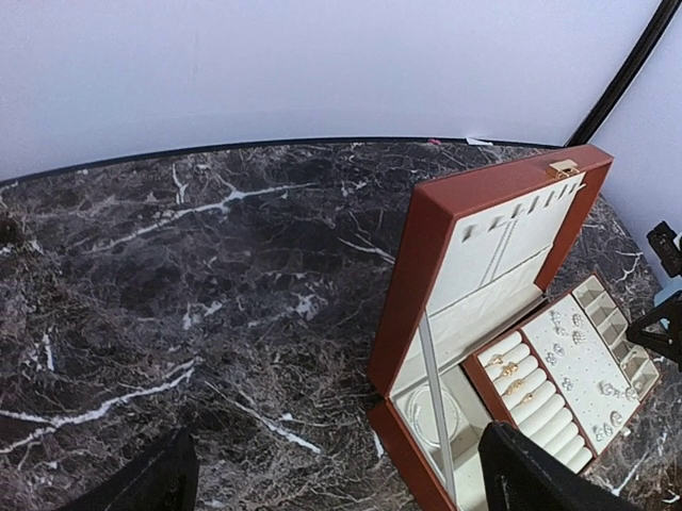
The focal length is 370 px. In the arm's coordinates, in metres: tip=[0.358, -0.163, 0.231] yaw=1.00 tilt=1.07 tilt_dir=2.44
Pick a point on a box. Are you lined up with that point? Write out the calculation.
Box: pixel (458, 364)
Where the gripper would land if lowered vertically: (280, 475)
Error right in the image ≈ 0.148 m
Error up in the image ≈ 0.090 m
Image right, in the arm's axes = (cos(yaw), sin(yaw)) = (cos(1.00), sin(1.00)) = (0.540, 0.841)
Image up, in the arm's axes = (-sin(yaw), cos(yaw)) = (-0.841, 0.540)
Move = error right * image right + error up * image up = 0.148 * (0.540, 0.841) + 0.090 * (-0.841, 0.540) = (0.004, 0.173) m
New position = tip + move = (0.358, -0.163) + (0.004, 0.173) = (0.362, 0.010) m
Length of the move = sqrt(0.004^2 + 0.173^2) = 0.173 m
Lined up (within 0.02 m)? 0.173 >= 0.02, so no
